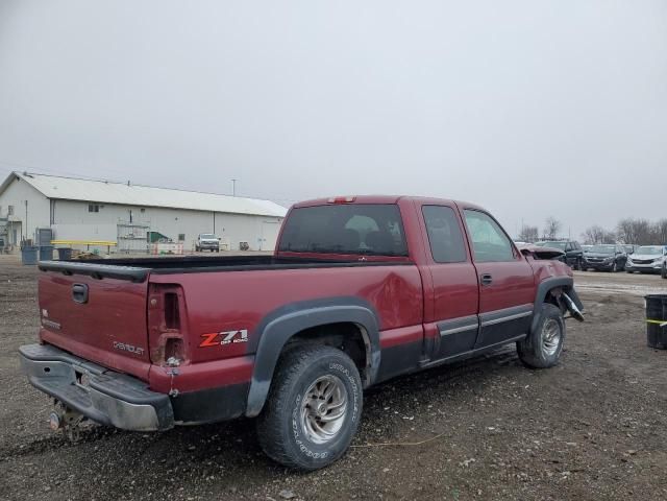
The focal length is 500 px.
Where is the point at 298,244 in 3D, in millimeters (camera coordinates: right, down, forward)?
(-359, -59, 5090)

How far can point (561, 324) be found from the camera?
6078 mm

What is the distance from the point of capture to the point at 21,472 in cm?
326

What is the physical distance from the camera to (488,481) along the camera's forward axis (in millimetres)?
3209

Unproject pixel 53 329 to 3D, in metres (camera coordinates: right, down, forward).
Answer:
(-2.04, 0.57, 3.61)

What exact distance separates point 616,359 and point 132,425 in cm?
615

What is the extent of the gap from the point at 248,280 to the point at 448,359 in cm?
229

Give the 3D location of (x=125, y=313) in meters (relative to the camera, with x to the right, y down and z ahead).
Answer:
(-1.19, 0.36, 2.84)

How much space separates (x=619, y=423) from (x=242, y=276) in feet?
11.5

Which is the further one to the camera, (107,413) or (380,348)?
(380,348)

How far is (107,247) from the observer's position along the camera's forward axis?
39.9 metres

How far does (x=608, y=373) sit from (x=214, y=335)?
5.00 meters

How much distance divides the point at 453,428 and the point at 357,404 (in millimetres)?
1010

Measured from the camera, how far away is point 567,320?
964 centimetres

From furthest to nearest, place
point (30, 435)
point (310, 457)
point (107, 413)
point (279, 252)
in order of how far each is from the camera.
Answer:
point (279, 252), point (30, 435), point (310, 457), point (107, 413)

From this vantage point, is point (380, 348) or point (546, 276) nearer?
point (380, 348)

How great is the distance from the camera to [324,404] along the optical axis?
11.2ft

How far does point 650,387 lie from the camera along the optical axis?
5207mm

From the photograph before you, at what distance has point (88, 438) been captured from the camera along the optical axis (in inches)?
150

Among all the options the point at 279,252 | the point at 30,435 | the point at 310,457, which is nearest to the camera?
the point at 310,457

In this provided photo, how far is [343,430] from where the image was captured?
345 centimetres

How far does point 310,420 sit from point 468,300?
1922 millimetres

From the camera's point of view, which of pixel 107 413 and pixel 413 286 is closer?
pixel 107 413
